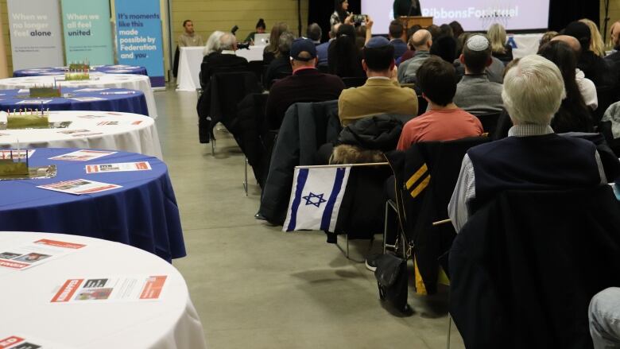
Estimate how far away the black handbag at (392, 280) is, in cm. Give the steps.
Opposite edges: (391, 253), (394, 313)
True size ≈ 27.2 cm
Apparent size = √((394 - 391)² + (313 - 253)²) = 60 px
Focal length ≈ 730 px
Distance from the camera = focal length · true size / apparent size = 730 · 27.2 / 60 = 330.9 cm
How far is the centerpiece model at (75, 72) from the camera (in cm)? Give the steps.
Opposite edges: (64, 73), (89, 73)
True size ≈ 24.4 cm
Apparent size = 89 - 64 = 25 px
Distance from the camera = focal length · true size / apparent size = 730 · 24.4 / 25 = 712.5 cm
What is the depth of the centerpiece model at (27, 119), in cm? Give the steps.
Opposite edges: (6, 119), (48, 119)
True size ≈ 22.6 cm
Apparent size = 48 - 6 = 42 px
Distance from the camera = focal length · true size / apparent size = 730 · 22.6 / 42 = 392.8 cm
